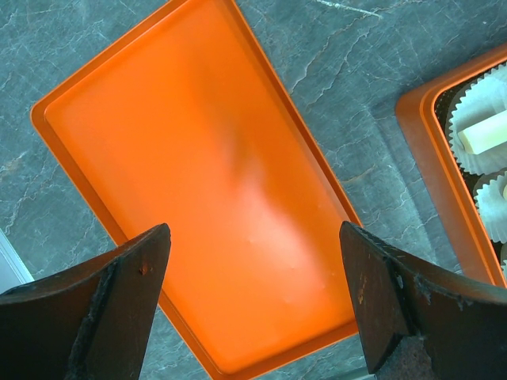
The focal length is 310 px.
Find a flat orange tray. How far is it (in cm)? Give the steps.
Pixel: (198, 158)
Edges: (117, 40), (330, 344)
Size in the image = sqrt((330 - 117)^2 + (344 - 40)^2) = 371 px
True size: about 33.4 cm
Depth = focal length * true size / size in the image = 310 * 33.4 / 371 = 27.9 cm
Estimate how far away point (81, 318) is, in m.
0.075
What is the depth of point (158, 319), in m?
0.314
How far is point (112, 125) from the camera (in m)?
0.274
